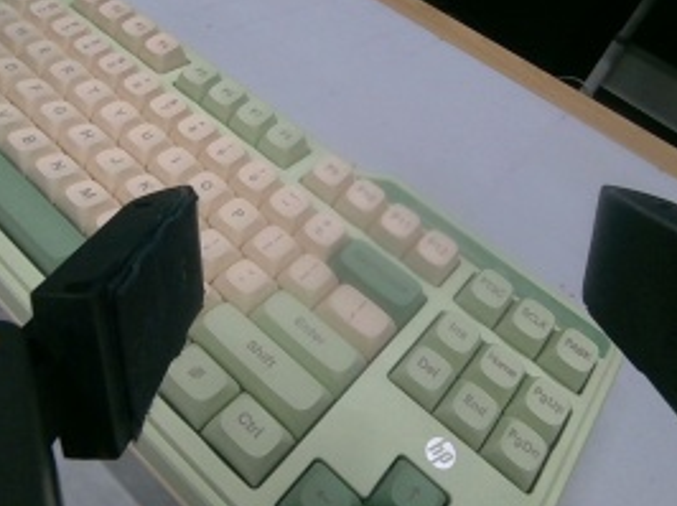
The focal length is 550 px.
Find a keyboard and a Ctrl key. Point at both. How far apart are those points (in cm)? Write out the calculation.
Keyboard: pixel (390, 377), depth ≈ 19.1 cm
Ctrl key: pixel (245, 433), depth ≈ 16.0 cm
Difference in the image plane ≈ 4.5 cm
Depth difference = 19.1 - 16.0 = 3.1 cm
Straight-line distance = √(difference in the image plane² + depth difference²) = √(4.5² + 3.1²) = 5.5 cm
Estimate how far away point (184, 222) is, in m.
0.093
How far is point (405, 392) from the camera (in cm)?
18.9
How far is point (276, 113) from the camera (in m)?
0.263
